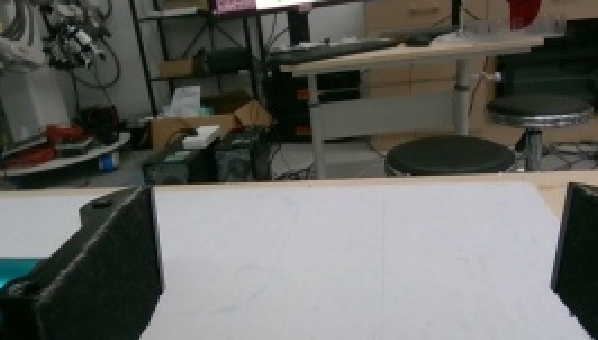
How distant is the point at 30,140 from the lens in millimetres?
2820

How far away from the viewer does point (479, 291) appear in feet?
0.905

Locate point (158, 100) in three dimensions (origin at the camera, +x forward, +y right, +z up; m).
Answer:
(3.459, -0.982, 0.485)

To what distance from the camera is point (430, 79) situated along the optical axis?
2.595m

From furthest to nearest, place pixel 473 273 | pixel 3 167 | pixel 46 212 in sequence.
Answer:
pixel 3 167, pixel 46 212, pixel 473 273

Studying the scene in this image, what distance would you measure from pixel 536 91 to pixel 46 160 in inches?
106.54

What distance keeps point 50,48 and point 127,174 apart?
852 mm

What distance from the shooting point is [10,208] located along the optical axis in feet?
1.638

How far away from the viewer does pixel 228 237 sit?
0.379 m

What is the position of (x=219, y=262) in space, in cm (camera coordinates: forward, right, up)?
(34.4, -5.6, -6.5)

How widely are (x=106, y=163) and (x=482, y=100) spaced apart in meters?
2.179

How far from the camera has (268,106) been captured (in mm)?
3070

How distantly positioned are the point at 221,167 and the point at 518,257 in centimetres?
162.4

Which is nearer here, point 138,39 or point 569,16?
point 569,16

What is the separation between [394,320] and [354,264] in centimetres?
6.5

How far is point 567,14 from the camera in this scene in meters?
2.382

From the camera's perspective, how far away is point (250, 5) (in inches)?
70.43

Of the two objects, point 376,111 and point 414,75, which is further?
point 414,75

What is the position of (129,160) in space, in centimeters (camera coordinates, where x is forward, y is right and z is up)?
(313.4, -108.0, 5.5)

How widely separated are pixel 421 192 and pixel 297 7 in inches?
58.94

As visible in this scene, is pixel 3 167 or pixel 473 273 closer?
pixel 473 273

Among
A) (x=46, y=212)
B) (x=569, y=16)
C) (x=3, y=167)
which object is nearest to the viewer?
(x=46, y=212)

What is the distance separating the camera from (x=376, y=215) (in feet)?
1.275
